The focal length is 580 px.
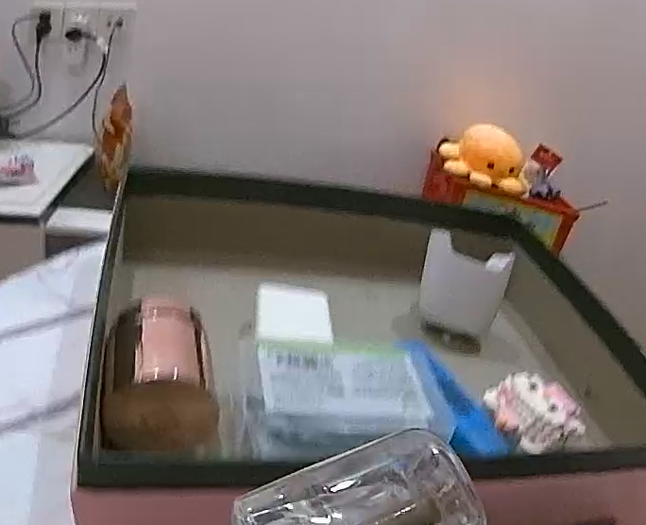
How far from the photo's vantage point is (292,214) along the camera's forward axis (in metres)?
0.380

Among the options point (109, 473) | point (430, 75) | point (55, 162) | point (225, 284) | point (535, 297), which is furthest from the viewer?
point (430, 75)

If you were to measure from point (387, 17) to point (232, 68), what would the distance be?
0.369m

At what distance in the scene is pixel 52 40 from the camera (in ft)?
3.881

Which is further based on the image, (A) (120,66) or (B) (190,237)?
(A) (120,66)

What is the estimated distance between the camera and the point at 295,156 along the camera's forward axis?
1.395m

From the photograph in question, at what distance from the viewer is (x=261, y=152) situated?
1.382 meters

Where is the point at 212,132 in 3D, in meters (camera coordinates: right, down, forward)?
(-0.252, -0.315, 1.348)

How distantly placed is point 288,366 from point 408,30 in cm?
120.8

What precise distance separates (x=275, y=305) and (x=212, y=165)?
1.140 metres

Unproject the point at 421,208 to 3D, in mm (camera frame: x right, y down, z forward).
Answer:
(68, -39, 402)

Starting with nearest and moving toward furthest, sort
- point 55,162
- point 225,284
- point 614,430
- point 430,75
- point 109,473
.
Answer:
point 109,473 → point 614,430 → point 225,284 → point 55,162 → point 430,75

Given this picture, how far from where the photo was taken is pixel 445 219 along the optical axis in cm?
40.9

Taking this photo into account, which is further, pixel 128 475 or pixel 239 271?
pixel 239 271

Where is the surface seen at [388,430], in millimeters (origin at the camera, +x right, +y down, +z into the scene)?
(26, 65, 222)

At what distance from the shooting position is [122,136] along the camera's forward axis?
1.160 metres

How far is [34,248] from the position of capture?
40.54 inches

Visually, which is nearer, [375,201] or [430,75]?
[375,201]

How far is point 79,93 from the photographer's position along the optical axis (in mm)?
1255

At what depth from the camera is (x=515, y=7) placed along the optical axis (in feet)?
4.099

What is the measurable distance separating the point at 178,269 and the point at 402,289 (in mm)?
149

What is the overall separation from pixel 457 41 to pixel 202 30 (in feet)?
1.892

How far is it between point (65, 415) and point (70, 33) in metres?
1.219
